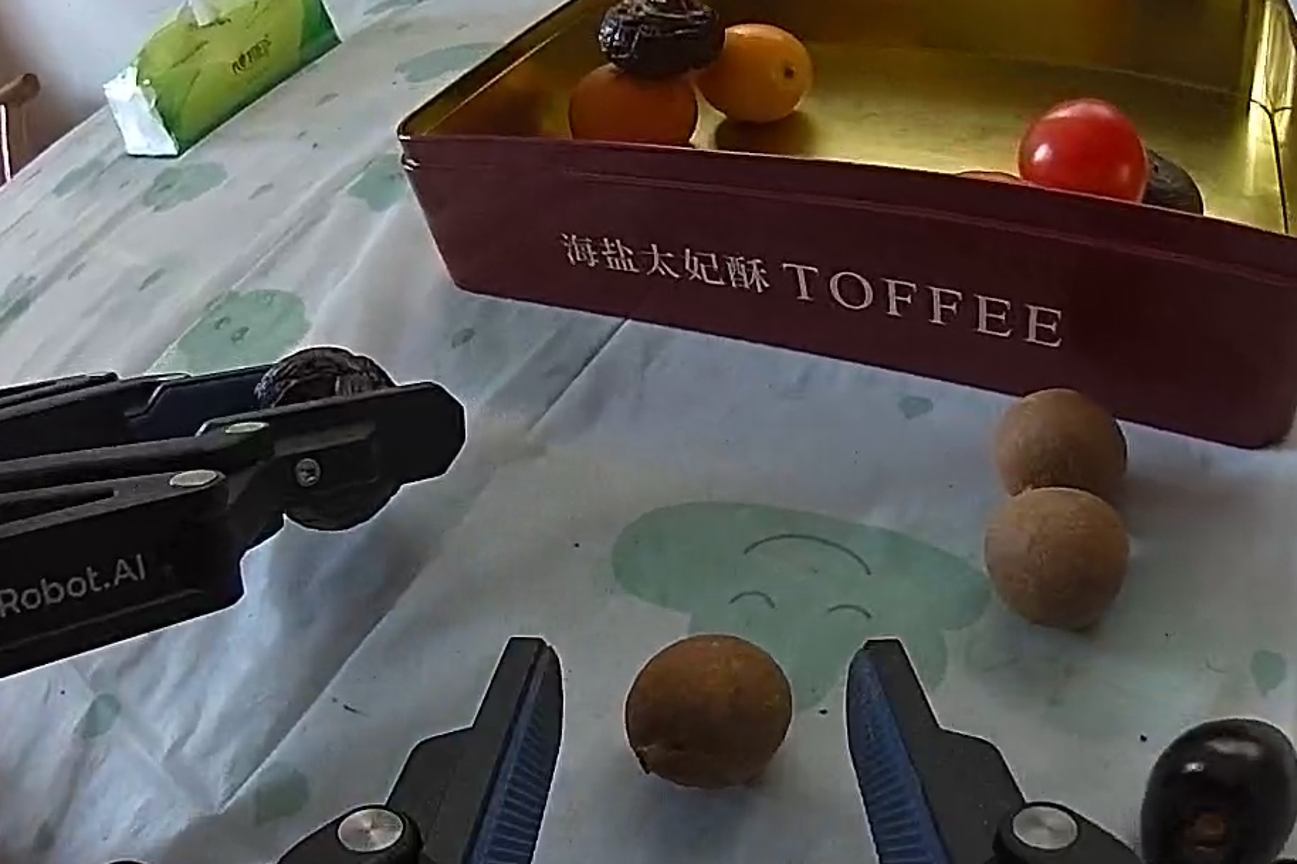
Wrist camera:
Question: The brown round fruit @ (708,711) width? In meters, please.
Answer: 0.025

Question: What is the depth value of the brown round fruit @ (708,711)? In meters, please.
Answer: 0.119

